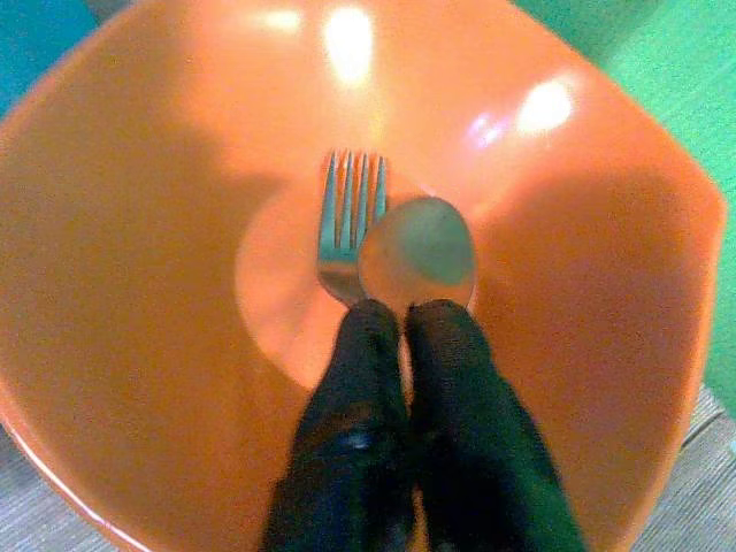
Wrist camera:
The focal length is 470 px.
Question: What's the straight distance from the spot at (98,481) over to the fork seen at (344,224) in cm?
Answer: 10.0 centimeters.

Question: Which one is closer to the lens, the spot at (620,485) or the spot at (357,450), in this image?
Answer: The spot at (357,450).

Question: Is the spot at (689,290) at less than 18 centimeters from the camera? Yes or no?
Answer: Yes.

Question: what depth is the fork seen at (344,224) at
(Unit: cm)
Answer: 16.1 centimeters.

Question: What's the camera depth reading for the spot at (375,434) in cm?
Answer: 6.2 centimeters.

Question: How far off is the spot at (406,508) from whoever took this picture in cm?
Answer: 6.4 centimeters.

